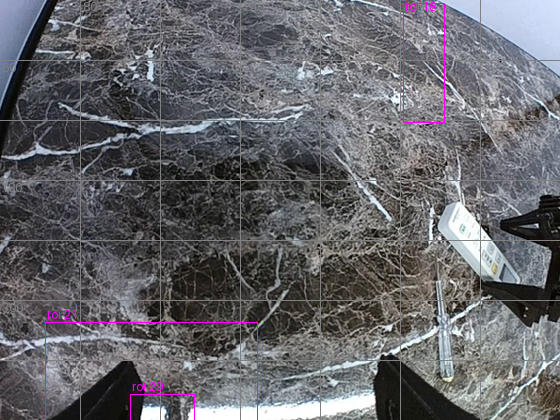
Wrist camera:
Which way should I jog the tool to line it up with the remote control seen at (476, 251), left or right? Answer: Right.
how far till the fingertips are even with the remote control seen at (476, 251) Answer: 7.0 inches.
